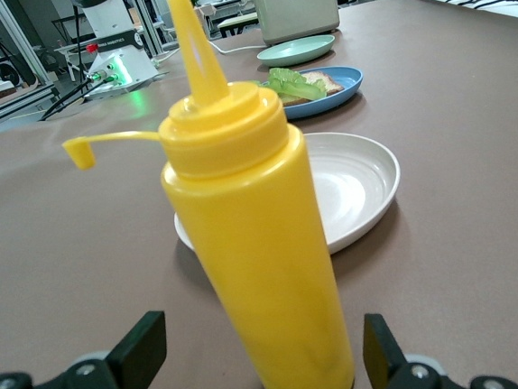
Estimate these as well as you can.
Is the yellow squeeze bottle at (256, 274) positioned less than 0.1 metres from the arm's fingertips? yes
